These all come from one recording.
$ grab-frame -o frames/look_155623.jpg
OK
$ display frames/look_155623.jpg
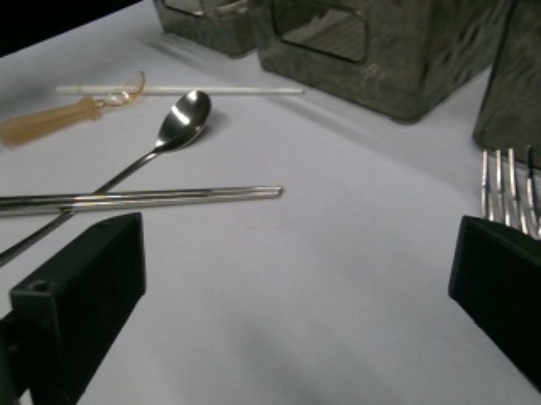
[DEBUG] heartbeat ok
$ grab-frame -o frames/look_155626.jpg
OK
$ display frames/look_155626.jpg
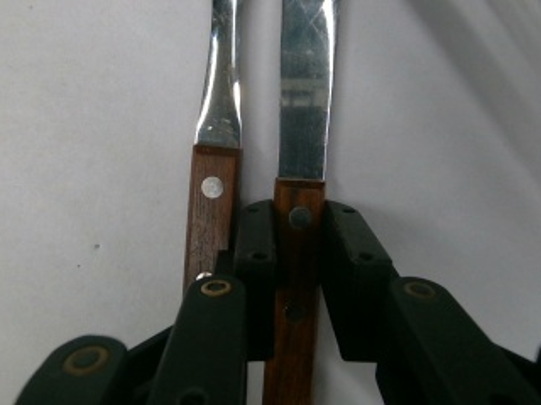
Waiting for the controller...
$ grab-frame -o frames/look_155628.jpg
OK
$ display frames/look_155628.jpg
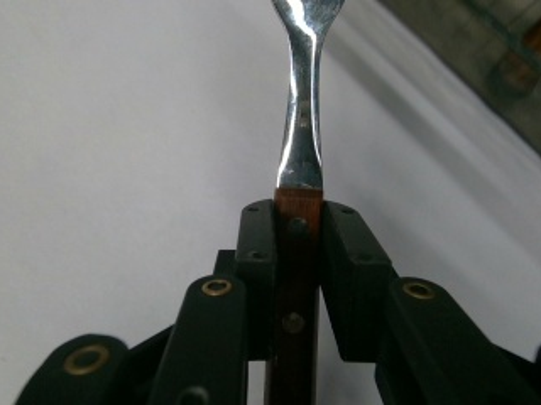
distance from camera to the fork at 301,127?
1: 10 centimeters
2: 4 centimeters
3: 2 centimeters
1: 10 centimeters
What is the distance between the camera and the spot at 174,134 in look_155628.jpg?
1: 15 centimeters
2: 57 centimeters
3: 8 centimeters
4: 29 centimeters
1: 15 centimeters
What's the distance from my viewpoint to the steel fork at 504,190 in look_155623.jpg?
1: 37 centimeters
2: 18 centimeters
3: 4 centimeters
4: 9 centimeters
2: 18 centimeters
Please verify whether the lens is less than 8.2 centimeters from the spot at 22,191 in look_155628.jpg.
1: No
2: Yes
1: No
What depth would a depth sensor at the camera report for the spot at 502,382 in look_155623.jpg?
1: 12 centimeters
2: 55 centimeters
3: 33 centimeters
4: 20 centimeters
1: 12 centimeters
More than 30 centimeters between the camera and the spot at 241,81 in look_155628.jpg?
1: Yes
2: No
2: No
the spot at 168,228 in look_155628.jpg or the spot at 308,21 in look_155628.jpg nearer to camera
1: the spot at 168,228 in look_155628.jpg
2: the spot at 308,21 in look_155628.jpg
2: the spot at 308,21 in look_155628.jpg
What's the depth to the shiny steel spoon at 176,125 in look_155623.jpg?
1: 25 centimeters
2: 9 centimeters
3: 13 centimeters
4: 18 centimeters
1: 25 centimeters
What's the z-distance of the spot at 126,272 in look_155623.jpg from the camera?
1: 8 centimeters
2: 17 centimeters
1: 8 centimeters
